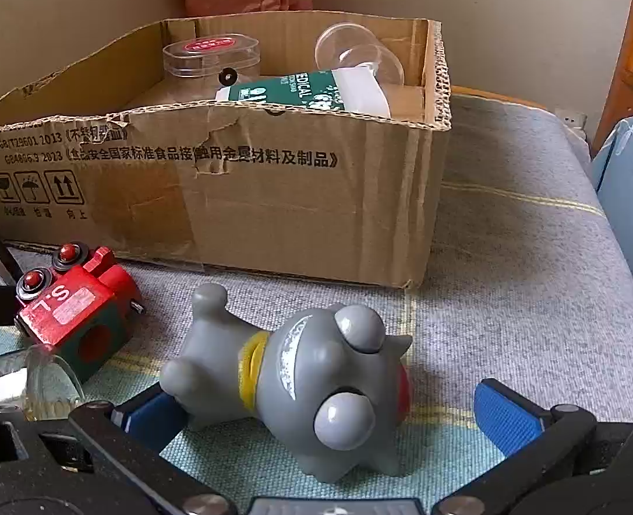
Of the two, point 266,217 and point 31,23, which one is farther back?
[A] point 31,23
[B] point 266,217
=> [A] point 31,23
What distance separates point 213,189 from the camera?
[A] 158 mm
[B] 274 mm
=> [A] 158 mm
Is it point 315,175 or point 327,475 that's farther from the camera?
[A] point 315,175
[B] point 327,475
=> [A] point 315,175
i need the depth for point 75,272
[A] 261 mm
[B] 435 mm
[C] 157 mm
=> [C] 157 mm
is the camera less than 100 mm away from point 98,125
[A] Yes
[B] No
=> [B] No
